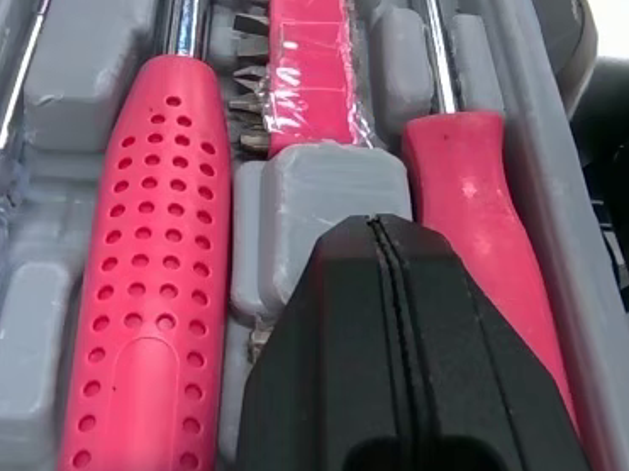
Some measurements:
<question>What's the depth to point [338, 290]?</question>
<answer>Approx. 0.071 metres</answer>
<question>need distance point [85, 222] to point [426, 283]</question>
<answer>Approx. 0.075 metres</answer>
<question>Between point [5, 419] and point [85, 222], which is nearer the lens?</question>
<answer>Point [5, 419]</answer>
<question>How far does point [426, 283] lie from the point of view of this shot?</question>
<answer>Approx. 0.072 metres</answer>
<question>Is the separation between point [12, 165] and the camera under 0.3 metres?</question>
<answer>Yes</answer>
